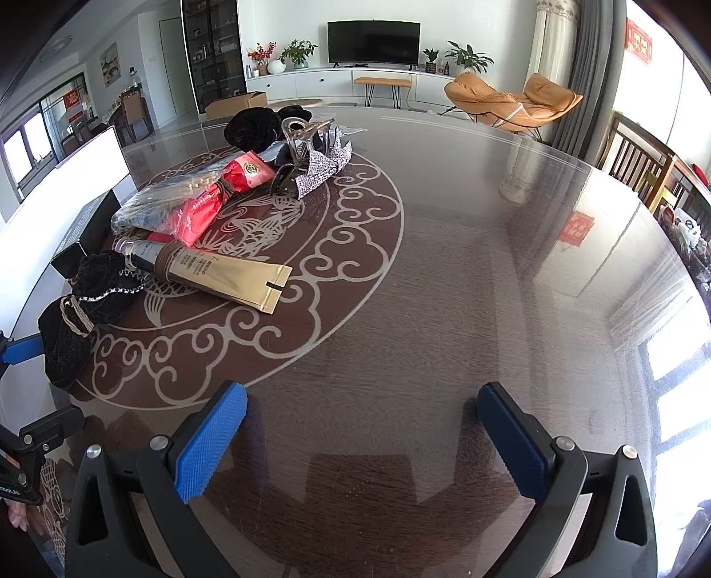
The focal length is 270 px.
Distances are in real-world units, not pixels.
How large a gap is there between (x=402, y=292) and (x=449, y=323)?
30 millimetres

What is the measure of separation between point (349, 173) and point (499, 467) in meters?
0.239

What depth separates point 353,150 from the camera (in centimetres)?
25.8

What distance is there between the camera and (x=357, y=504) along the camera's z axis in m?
0.085

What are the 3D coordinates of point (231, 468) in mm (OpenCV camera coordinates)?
(-55, 69, 91)

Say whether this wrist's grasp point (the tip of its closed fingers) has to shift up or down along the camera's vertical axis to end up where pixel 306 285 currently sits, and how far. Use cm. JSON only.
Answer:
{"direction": "up", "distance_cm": 4.7}

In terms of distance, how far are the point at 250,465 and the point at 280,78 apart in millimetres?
3378

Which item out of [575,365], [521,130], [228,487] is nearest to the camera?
[228,487]

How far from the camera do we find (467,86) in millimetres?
1443

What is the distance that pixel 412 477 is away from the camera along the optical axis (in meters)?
0.092

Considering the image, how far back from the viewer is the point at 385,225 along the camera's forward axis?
180 millimetres

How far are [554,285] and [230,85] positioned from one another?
3877 mm

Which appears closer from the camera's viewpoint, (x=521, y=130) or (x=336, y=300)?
(x=336, y=300)

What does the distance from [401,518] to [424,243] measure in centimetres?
15.1

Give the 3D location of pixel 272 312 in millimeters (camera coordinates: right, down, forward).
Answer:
(-46, 5, 137)

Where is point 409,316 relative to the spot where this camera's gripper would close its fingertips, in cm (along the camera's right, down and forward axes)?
(2.3, -3.0, 0.8)

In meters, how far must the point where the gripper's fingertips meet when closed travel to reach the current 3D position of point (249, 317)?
0.067

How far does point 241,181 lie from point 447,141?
25.2cm

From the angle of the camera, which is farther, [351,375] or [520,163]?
[520,163]

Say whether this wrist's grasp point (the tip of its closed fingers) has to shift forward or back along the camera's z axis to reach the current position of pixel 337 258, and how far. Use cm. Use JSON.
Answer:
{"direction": "forward", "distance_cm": 3.2}

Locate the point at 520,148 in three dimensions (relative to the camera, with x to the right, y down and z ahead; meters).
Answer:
(0.237, -0.233, 0.313)

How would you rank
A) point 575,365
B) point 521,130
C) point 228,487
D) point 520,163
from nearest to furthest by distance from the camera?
point 228,487 < point 575,365 < point 520,163 < point 521,130

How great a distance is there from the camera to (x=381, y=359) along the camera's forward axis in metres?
0.123

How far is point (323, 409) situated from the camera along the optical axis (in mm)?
109

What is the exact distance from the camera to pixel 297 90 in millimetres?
2267

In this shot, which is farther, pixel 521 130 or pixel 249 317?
pixel 521 130

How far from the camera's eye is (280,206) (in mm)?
195
